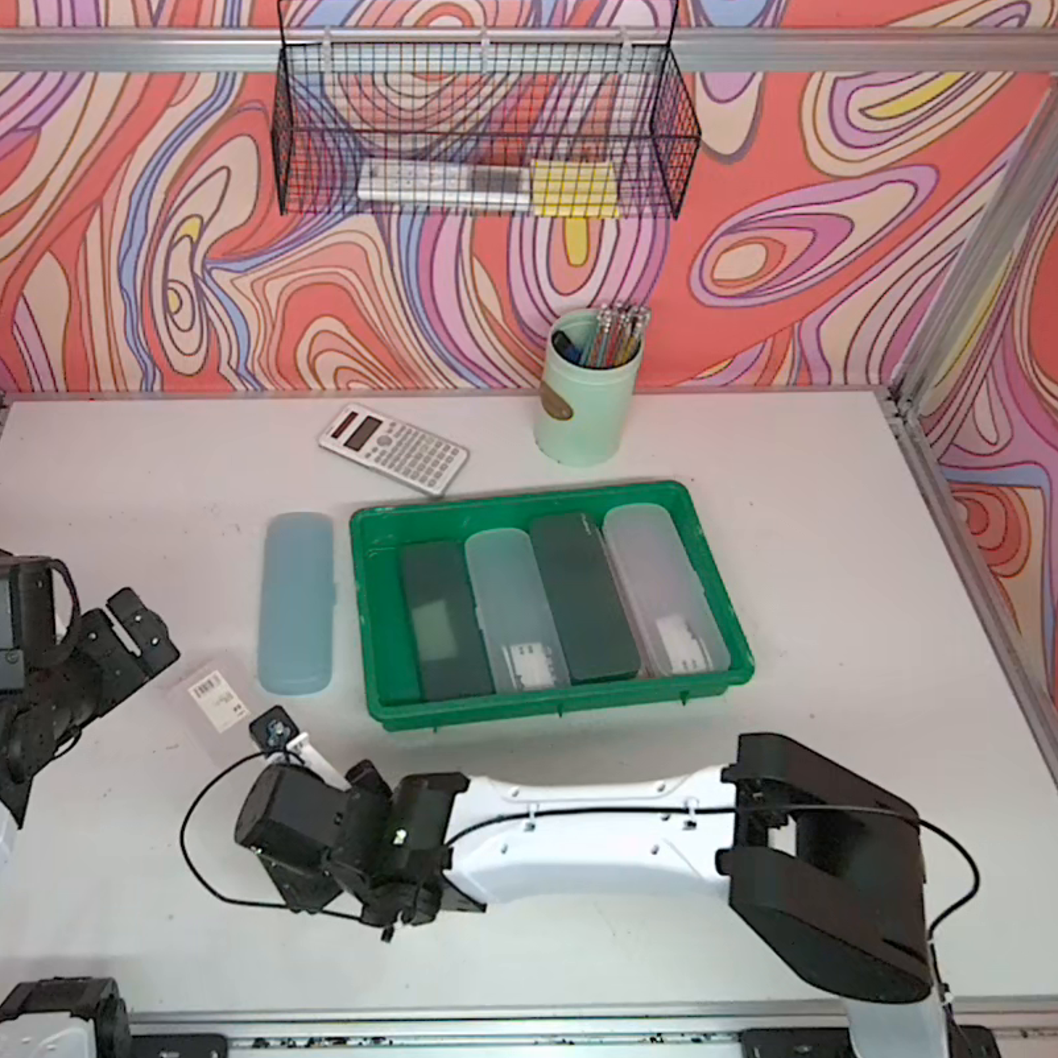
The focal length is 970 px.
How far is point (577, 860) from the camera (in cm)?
52.7
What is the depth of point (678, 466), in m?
1.16
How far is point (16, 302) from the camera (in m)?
1.16
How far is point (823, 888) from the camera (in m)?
0.47
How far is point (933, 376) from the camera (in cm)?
122.2
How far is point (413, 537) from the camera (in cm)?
108.0
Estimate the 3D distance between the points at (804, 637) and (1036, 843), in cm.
27.6
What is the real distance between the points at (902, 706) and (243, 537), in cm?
70.8
